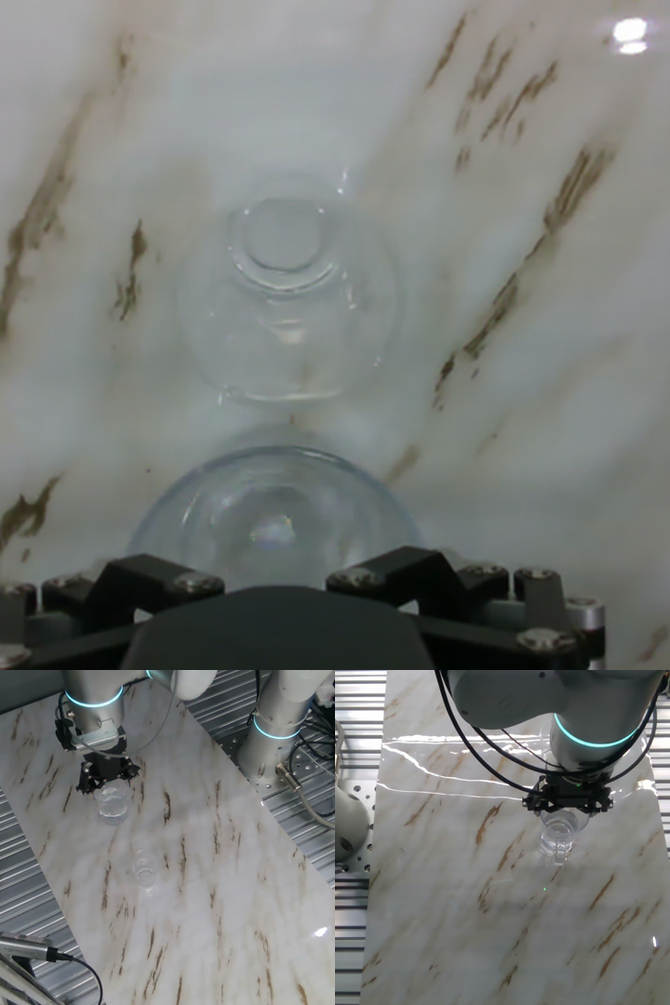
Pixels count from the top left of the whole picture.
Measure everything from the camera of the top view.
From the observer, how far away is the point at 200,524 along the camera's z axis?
1.275 feet

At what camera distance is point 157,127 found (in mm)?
330

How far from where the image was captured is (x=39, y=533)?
15.62 inches

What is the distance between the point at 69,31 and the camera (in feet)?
1.034

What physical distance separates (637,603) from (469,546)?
9.1 cm

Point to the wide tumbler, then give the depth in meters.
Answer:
[271, 522], 0.388 meters

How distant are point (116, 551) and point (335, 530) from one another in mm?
108

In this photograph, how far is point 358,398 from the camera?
0.378 meters

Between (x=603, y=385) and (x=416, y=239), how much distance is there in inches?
4.32

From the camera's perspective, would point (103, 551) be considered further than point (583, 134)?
Yes

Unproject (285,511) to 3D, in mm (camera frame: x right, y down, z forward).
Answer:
(-23, 81, 388)

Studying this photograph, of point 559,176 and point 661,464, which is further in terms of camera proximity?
point 661,464

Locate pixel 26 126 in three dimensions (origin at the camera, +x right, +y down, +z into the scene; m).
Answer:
(-0.122, -0.083, 0.327)

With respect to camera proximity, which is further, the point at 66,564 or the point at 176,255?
the point at 66,564

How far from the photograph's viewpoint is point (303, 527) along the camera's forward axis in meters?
0.388

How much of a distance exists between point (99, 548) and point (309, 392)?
0.130 m

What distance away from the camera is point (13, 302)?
354mm

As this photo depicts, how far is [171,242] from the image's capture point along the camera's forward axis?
34.7 cm
